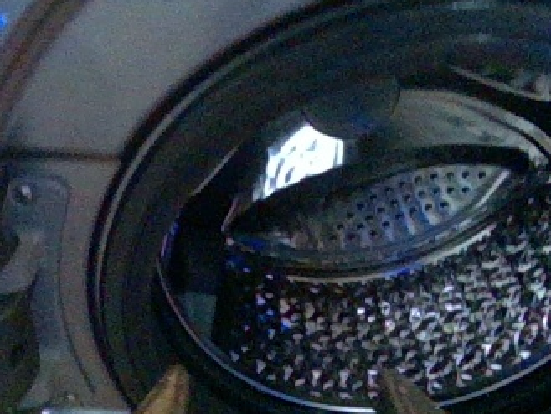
From the viewpoint of this photo, pixel (448, 41) is twenty-eight centimetres away.
The depth of pixel (293, 314) is eighty-one centimetres.
Pixel (516, 139) sits eighty-one centimetres from the camera.
The vector from pixel (540, 305) to pixel (154, 7) has a length of fifty-six centimetres.
